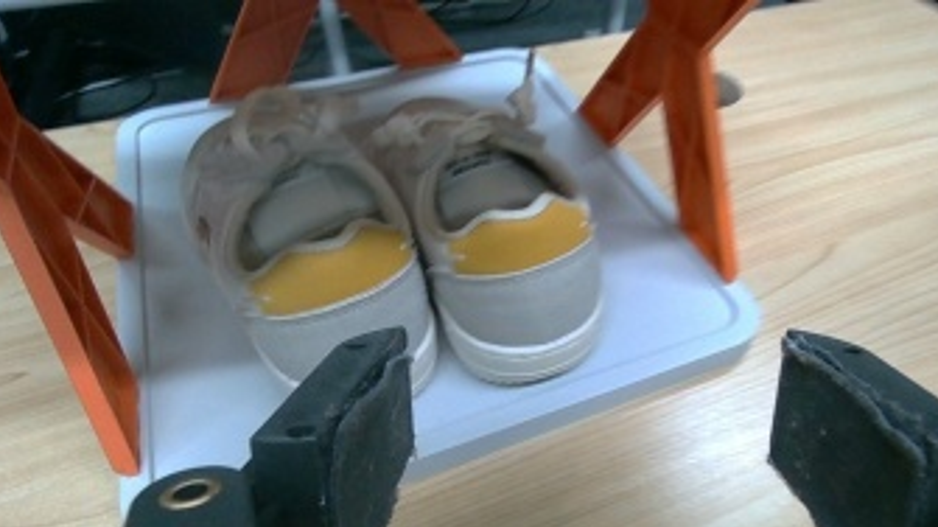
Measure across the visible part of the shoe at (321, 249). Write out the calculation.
Physical span ≈ 6.0 cm
Edges: (234, 299), (400, 205)
Span in the image = √((400 - 234)² + (299 - 205)²) = 191 px
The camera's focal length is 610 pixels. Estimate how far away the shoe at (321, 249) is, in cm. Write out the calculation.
Distance = focal length · physical span / span in the image = 610 · 6.0 / 191 = 19.2 cm
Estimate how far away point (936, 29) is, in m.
0.46
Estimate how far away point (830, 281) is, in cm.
28.1
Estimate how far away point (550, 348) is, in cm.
20.9
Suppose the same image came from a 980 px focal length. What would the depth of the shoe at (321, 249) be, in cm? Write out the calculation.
Distance = focal length · physical span / span in the image = 980 · 6.0 / 191 = 30.8 cm
